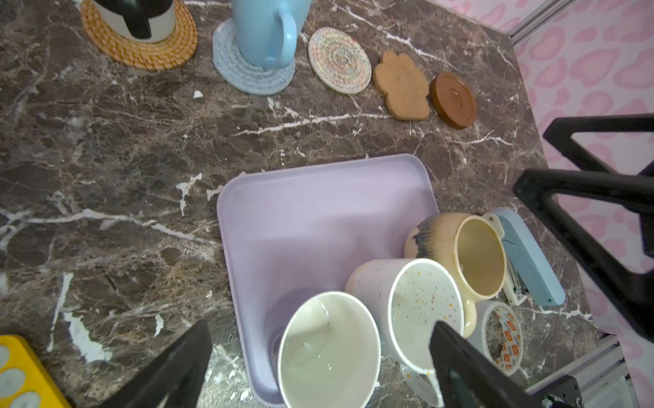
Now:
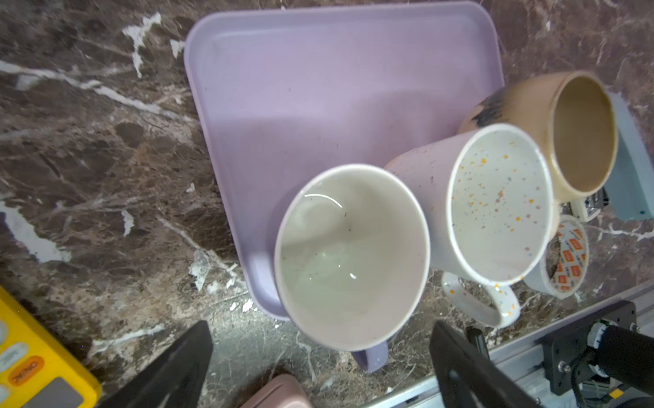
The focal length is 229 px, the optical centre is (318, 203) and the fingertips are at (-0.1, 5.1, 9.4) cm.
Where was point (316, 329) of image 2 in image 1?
out of view
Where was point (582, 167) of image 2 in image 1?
[484, 277]
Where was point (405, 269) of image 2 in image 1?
[365, 362]
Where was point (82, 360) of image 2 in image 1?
out of view
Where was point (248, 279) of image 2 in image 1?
[248, 370]
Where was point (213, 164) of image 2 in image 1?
[229, 274]
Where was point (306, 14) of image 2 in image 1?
[299, 170]
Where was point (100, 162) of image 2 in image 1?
[147, 278]
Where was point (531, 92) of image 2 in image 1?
[443, 228]
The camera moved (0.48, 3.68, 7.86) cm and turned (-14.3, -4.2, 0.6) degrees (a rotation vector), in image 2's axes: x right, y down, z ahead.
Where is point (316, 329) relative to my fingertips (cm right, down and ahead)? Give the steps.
In image 1: out of view, so can't triangulate
Depth ≈ 11.0 cm
Right of the camera ≈ -0.1 cm
Down from the camera ≈ 5.7 cm
Offset = (right, down, depth) − fingertips = (-0.1, 5.7, 11.0) − (-0.1, 5.1, 9.4) = (0.0, 0.6, 1.6) cm
Between the fingers? maybe
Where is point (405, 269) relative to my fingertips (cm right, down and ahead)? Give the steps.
In image 1: (365, 362)
Lens distortion: small
With the camera's turn undone = (365, 362) rotated by (14.3, 4.2, -0.6) degrees = (377, 290)
Parallax in x = 377 − 405 = -28 px
Pixels from centre = 377 − 318 = 59 px
Depth = (focal length × move right − pixels from centre × move ahead) ÷ parallax = (229 × 0.48 − 59 × 7.86) ÷ (-28) = (109.92 − 463.74) ÷ (-28) = -353.82 ÷ (-28) = 12.6 cm
Right of the camera ≈ 4.8 cm
Down from the camera ≈ 3.4 cm
Offset = (right, down, depth) − fingertips = (4.8, 3.4, 12.6) − (-0.1, 5.1, 9.4) = (4.9, -1.7, 3.2) cm
Between the fingers? no
